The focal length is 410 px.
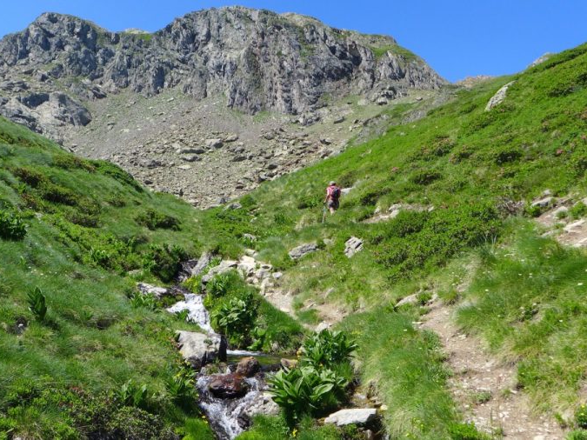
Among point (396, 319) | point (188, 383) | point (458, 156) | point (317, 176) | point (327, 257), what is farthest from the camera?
point (317, 176)

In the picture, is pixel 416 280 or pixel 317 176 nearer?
pixel 416 280

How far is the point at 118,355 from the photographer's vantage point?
10.1 meters

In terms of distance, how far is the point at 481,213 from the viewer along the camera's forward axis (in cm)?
1552

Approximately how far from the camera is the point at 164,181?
68.7 metres

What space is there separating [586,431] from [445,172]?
17.3 m

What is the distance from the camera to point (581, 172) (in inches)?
611

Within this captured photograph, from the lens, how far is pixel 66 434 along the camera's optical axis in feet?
22.9

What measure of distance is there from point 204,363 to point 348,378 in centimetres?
420

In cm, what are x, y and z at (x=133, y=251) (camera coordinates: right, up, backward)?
(-819, -162, -2040)

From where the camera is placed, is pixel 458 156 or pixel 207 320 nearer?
pixel 207 320

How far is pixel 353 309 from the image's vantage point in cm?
1478

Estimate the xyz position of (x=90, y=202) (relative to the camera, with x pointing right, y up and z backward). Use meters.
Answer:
(-11.87, 1.04, -23.04)

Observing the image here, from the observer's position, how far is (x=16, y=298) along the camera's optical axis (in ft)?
33.4

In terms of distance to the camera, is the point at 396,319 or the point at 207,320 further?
the point at 207,320

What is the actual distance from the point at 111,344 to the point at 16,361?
2659 mm

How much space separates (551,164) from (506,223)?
4.88m

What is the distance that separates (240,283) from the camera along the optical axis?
18.5 meters

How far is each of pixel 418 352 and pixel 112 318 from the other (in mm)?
8576

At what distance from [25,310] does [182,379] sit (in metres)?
4.34

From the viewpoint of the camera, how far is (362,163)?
35.3 m

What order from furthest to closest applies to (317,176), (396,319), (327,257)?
(317,176) > (327,257) > (396,319)

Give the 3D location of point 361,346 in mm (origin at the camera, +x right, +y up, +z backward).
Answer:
(1821, -3450, -11462)
